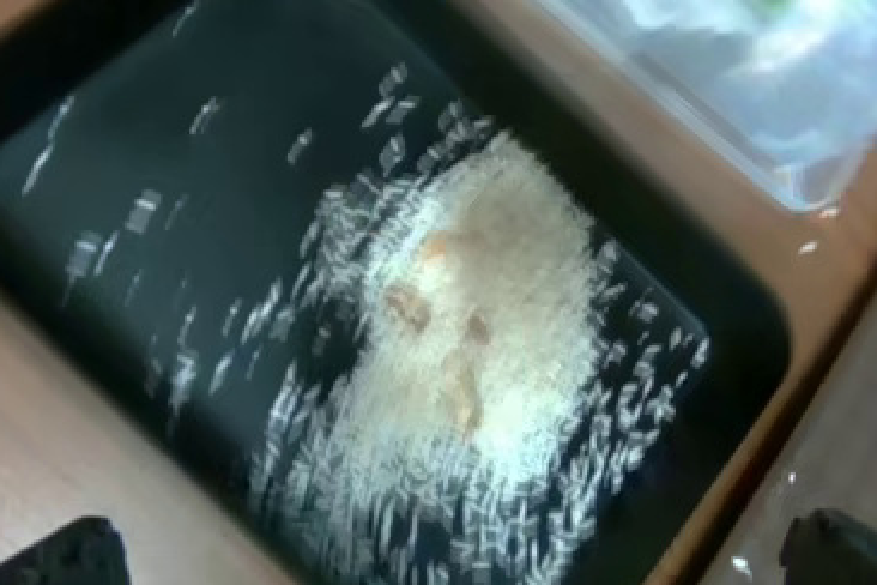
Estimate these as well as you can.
- the black tray at (236, 29) alignment move from the gripper axis: Left: 8 cm / up: 3 cm
- forward TCP travel left to the black tray at (236, 29): 24 cm
